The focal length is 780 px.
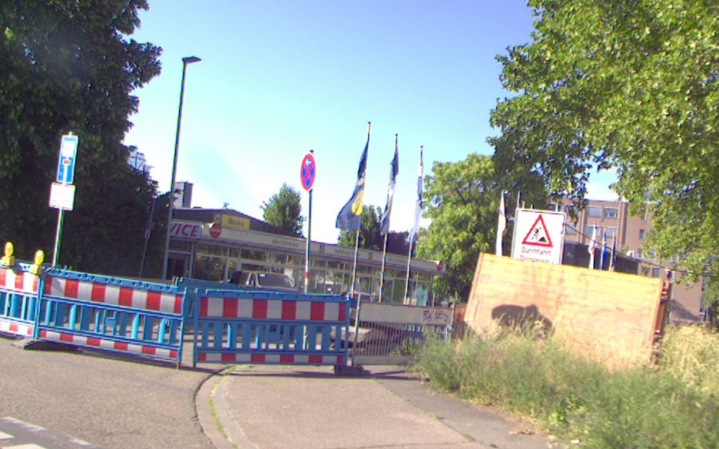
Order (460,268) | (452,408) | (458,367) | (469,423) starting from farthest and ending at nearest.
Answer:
(460,268) → (458,367) → (452,408) → (469,423)

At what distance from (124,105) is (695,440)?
19.9 metres

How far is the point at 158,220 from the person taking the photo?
23.3m

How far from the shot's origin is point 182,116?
23.9 meters

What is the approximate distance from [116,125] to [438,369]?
51.3 feet

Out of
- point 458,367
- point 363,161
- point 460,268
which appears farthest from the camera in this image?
point 460,268

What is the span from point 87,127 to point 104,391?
50.3 ft

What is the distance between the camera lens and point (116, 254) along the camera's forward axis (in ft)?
74.0

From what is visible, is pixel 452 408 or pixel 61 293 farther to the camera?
pixel 61 293

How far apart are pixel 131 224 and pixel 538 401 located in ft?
55.1

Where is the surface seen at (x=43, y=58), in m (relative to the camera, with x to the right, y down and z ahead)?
(-8.44, -4.27, 21.85)

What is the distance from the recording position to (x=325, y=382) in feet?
33.2

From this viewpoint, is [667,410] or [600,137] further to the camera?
[600,137]

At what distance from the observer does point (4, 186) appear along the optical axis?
2063 centimetres

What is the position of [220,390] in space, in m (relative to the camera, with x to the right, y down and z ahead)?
(-1.64, 1.90, 9.24)

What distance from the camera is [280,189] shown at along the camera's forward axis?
3073 inches

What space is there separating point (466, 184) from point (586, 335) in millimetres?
58896

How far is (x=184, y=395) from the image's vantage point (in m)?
8.59

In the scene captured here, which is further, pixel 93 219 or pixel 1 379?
pixel 93 219

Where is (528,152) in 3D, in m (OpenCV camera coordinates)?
(5.18, -2.09, 23.78)

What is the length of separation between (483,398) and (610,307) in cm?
361

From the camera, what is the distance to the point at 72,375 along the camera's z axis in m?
9.05

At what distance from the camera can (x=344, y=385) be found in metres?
10.0
